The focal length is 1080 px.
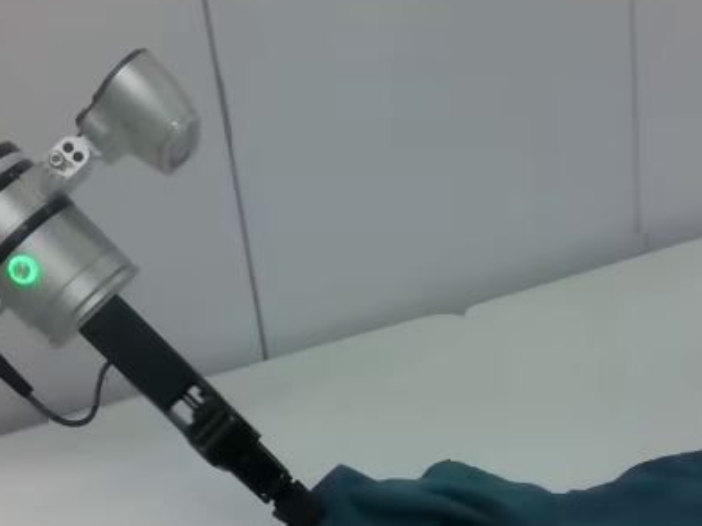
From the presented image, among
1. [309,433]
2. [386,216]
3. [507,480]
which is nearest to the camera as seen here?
[507,480]

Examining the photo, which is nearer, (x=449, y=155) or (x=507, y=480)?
(x=507, y=480)

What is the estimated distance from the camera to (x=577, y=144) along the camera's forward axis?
1.007m

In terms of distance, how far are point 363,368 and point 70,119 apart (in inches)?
11.64

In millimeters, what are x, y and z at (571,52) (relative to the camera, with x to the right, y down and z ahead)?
(195, -185, 978)

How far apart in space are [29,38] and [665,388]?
519mm

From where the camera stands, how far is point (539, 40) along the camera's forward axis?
96.2 cm

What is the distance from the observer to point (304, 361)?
2.968 feet

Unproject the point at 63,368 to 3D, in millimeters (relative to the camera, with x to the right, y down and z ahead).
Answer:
(-229, 85, 866)

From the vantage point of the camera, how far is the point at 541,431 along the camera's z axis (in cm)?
71.9

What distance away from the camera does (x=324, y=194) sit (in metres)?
0.920

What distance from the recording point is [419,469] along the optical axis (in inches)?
27.03

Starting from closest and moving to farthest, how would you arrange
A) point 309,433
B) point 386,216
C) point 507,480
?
point 507,480
point 309,433
point 386,216

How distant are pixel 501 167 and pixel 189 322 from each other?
1.025 feet

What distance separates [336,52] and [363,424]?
0.313m

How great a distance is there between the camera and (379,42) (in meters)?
0.907

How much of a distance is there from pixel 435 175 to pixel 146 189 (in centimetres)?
25.5

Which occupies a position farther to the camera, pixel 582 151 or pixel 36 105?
pixel 582 151

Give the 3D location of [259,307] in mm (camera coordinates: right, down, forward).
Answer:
(-78, 38, 920)

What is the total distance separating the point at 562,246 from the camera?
1032mm

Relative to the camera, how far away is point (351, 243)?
940 mm

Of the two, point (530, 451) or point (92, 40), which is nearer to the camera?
point (530, 451)
